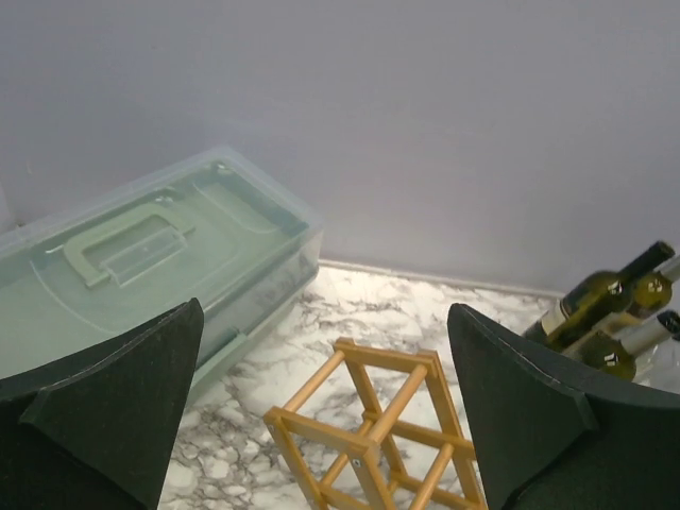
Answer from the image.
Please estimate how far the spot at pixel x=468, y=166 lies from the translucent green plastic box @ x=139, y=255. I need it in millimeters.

approx. 482 mm

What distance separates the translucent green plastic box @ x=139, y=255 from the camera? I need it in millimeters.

approx. 405 mm

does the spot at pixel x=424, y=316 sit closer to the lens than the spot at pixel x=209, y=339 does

no

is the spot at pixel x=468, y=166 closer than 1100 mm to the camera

yes

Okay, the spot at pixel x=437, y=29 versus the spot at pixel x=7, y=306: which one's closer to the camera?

the spot at pixel x=7, y=306

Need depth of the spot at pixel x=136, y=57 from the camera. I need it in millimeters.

approx. 483 mm

